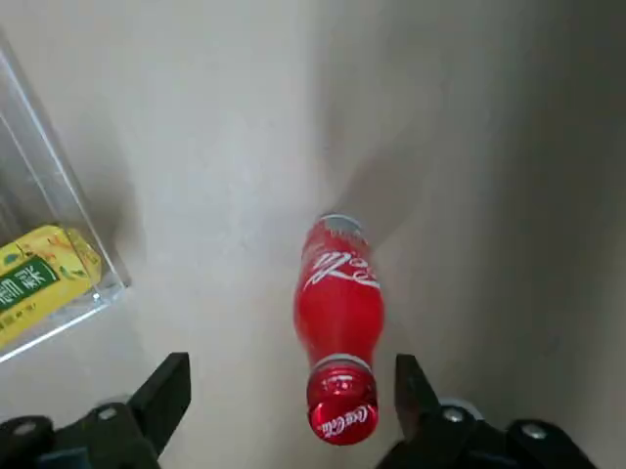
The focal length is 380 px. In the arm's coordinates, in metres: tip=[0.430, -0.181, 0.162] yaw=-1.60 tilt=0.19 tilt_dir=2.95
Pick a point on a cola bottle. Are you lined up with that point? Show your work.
Cola bottle: pixel (336, 294)
Spot straight below the gripper: (303, 307)
Offset right in the image: about 0.018 m
Offset up in the image: about 0.009 m
Image right, in the arm's axes = (cos(yaw), sin(yaw)) = (cos(-1.60), sin(-1.60)) = (-0.029, -1.000)
Image up, in the arm's axes = (-sin(yaw), cos(yaw)) = (1.000, -0.029)
Move = offset right * image right + offset up * image up = 0.018 * (-0.029, -1.000) + 0.009 * (1.000, -0.029) = (0.008, -0.018) m
Goal = tip + move = (0.430, -0.181) + (0.008, -0.018) = (0.438, -0.199) m
Length of the move = sqrt(0.008^2 + (-0.018)^2) = 0.01970 m
Lined up (within 0.02 m)? 0.01970 < 0.02, so yes
